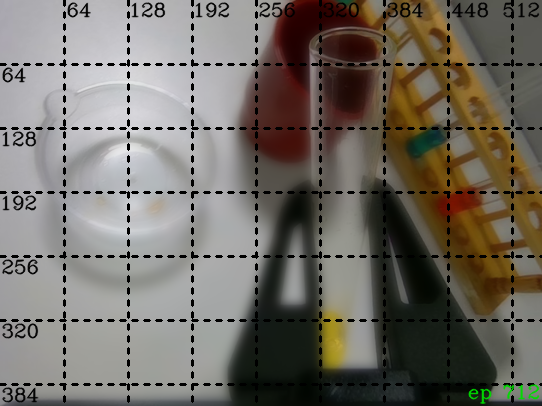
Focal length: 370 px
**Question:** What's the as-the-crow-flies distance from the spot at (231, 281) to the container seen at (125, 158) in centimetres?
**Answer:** approximately 10.4 cm

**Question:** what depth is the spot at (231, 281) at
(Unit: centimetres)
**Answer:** approximately 24.7 cm

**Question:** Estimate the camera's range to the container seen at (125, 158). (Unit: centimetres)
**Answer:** approximately 24.5 cm

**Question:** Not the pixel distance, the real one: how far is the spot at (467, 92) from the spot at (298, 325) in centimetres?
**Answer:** approximately 24.5 cm

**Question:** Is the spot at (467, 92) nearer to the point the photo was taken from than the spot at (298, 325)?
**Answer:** no

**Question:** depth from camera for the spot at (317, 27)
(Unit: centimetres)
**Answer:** approximately 23.9 cm

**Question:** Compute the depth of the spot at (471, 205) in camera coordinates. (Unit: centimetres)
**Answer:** approximately 28.9 cm

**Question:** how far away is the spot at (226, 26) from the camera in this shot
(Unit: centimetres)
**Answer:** approximately 30.3 cm

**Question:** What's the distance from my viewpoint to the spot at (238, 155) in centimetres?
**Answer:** approximately 27.4 cm

